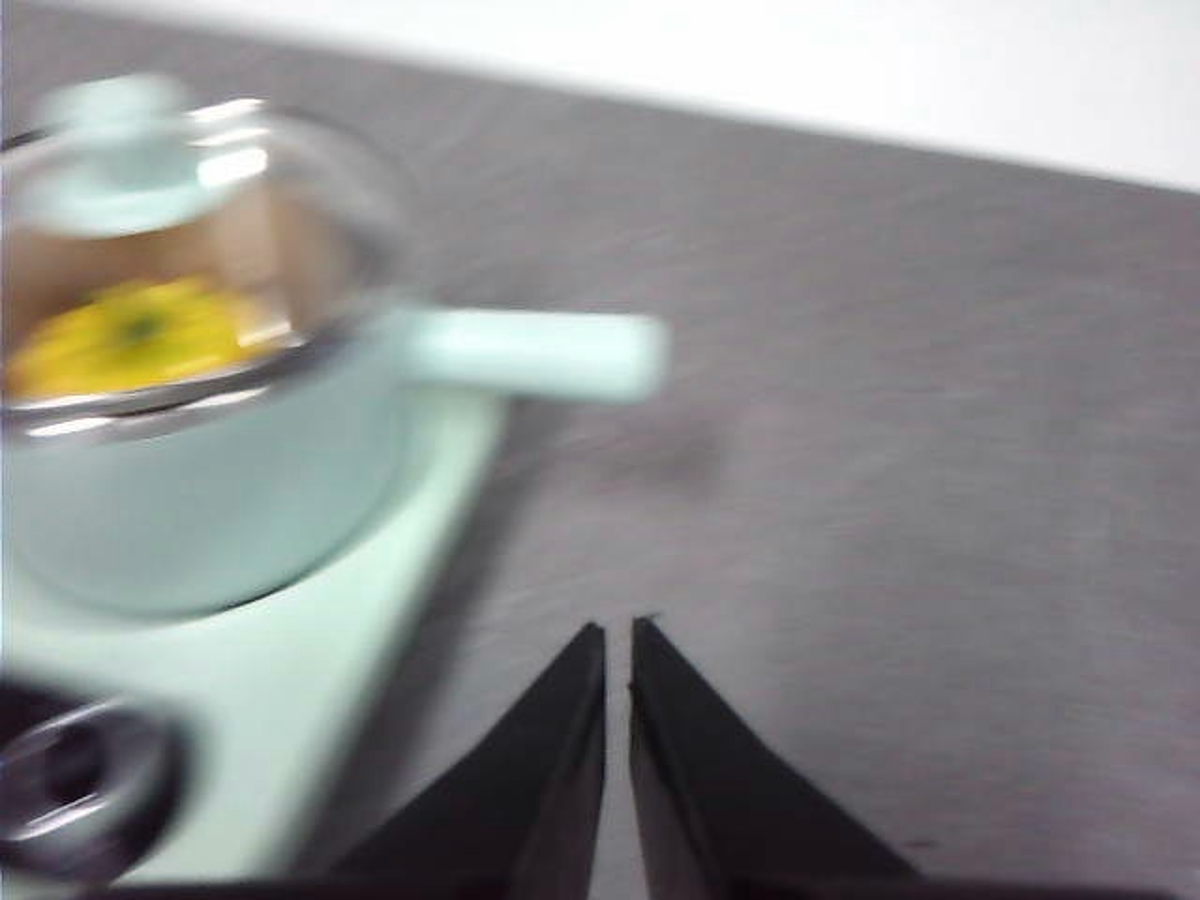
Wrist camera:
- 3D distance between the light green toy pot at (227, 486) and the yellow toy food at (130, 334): 0.085 meters
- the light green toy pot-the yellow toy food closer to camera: the light green toy pot
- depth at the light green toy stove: 0.255 meters
